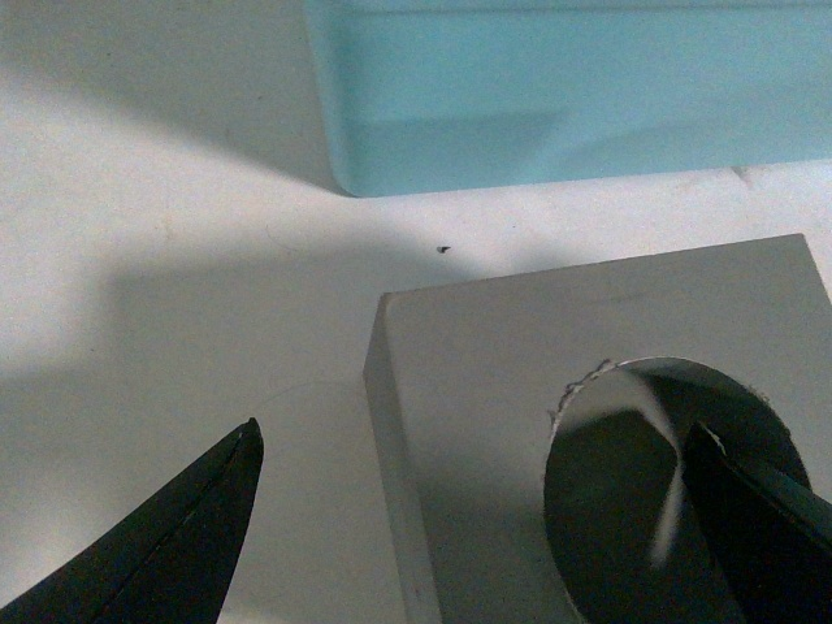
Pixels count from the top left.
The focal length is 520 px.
Operator: Give me the fingertip distance to the box near (472, 367). [inches]
Robot: 0.8 inches.
